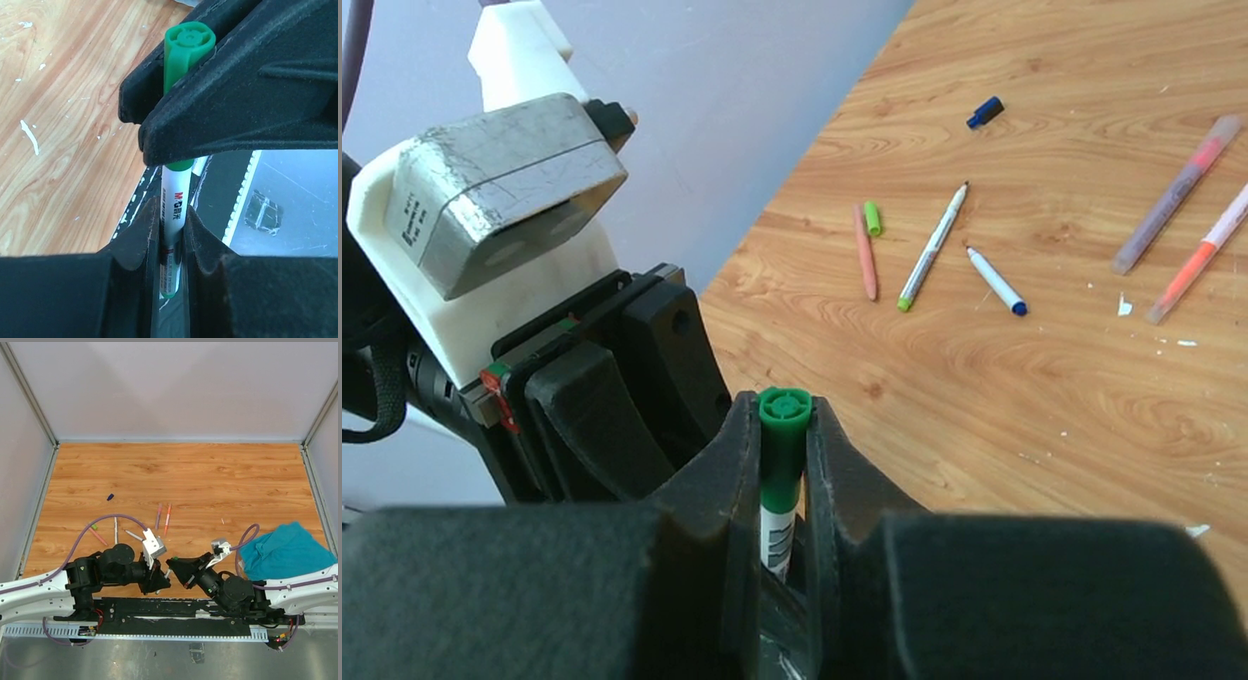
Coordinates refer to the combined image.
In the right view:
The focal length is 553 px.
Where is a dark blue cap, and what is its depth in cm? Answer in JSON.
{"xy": [985, 111], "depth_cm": 47.8}
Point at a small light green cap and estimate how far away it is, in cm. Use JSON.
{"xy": [874, 216], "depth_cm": 51.1}
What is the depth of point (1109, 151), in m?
0.383
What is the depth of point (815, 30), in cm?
77.3
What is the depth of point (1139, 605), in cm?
3.1
